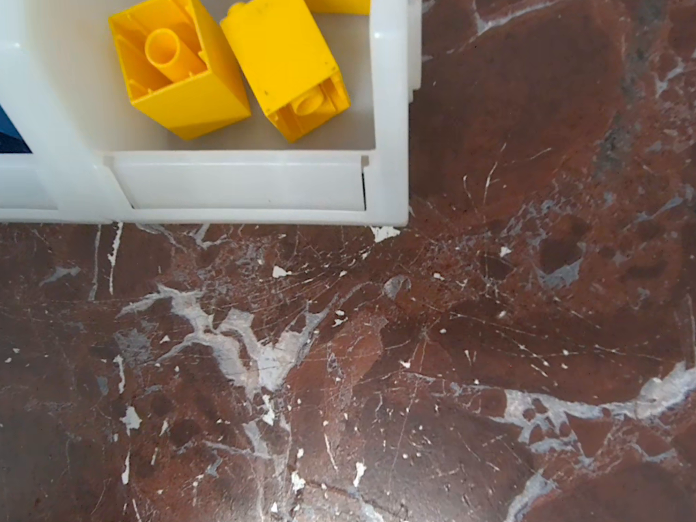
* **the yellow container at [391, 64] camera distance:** 13.2 cm.
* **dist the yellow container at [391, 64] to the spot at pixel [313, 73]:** 5.2 cm.
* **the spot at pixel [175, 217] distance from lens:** 18.5 cm.
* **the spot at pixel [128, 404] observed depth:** 21.9 cm.
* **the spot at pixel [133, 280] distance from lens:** 22.3 cm.
